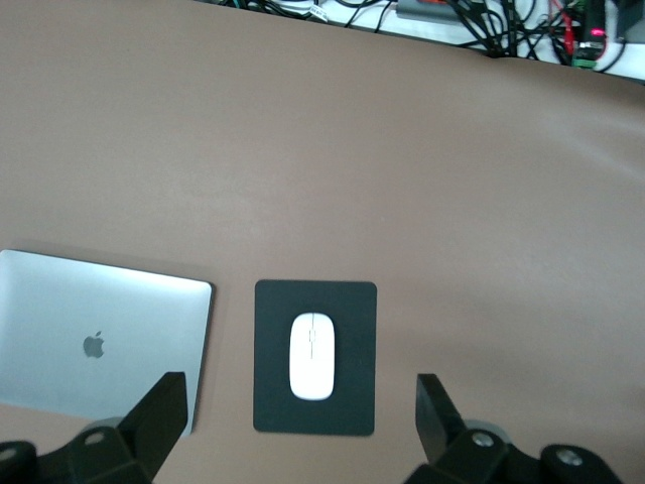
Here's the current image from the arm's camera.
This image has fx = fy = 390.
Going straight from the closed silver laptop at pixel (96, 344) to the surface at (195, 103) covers 35.8 centimetres.
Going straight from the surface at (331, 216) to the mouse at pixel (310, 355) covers 18.4 centimetres.
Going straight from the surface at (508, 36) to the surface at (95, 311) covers 67.3 centimetres.
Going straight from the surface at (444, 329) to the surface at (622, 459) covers 28.3 centimetres.
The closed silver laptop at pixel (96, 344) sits 53.2 centimetres from the camera.
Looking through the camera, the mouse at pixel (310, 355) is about 50.2 centimetres away.
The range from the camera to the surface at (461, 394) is 51.7 centimetres.
